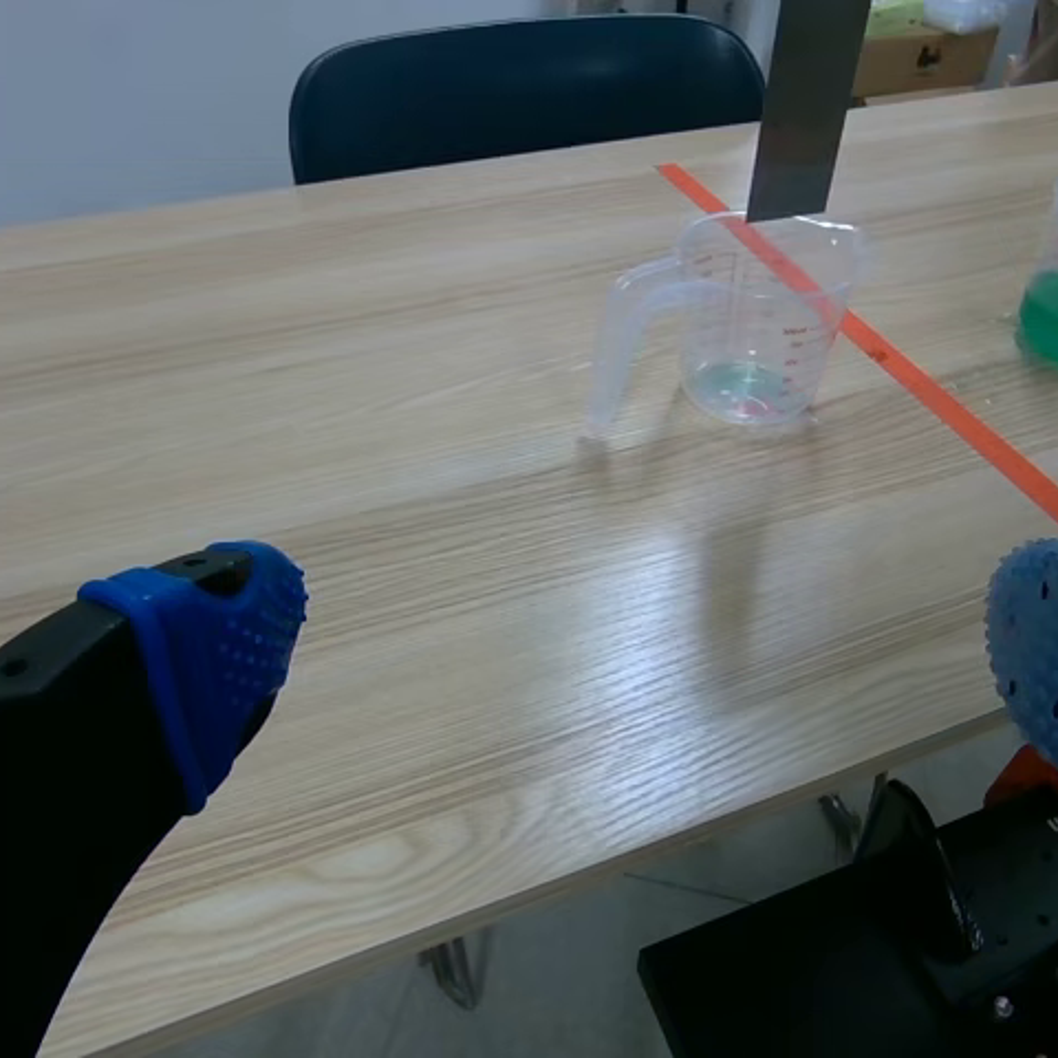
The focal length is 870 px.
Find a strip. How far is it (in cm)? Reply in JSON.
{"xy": [810, 100], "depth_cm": 34.1}
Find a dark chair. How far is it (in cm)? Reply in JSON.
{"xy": [527, 78], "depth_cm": 75.6}
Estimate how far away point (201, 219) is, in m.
0.633
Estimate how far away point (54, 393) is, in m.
0.480
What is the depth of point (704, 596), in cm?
38.0
